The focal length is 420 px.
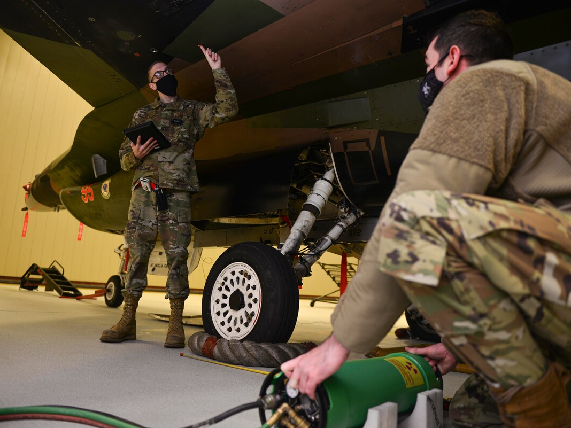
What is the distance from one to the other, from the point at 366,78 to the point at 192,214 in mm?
1678

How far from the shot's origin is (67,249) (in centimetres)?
1008

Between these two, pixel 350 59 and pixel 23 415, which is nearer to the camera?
pixel 23 415

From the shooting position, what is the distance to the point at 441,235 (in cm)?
82

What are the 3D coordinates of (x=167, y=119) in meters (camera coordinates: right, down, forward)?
(-0.84, -0.67, 3.01)

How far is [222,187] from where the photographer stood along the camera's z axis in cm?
316

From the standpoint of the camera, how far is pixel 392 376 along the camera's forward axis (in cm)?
123

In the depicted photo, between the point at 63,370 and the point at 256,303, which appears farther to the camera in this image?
the point at 256,303

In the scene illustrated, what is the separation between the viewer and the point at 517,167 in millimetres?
945

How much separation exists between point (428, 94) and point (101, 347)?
7.34ft

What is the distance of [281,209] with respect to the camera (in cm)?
275

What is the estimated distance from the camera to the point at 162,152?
2959 millimetres

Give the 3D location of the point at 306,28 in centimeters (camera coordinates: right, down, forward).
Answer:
(12, -110, 251)

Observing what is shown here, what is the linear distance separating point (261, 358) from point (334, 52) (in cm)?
180

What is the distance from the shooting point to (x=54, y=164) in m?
5.11

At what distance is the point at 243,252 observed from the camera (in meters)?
2.52

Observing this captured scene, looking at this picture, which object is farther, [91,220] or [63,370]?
[91,220]

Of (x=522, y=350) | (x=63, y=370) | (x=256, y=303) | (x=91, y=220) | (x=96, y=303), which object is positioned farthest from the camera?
(x=96, y=303)

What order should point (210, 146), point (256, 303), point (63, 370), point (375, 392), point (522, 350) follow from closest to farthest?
1. point (522, 350)
2. point (375, 392)
3. point (63, 370)
4. point (256, 303)
5. point (210, 146)

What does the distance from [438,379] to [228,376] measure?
38.1 inches

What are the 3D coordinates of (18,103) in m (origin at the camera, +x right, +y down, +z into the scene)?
(-6.14, -2.55, 9.76)

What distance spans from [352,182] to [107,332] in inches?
71.5

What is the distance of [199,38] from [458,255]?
8.42ft
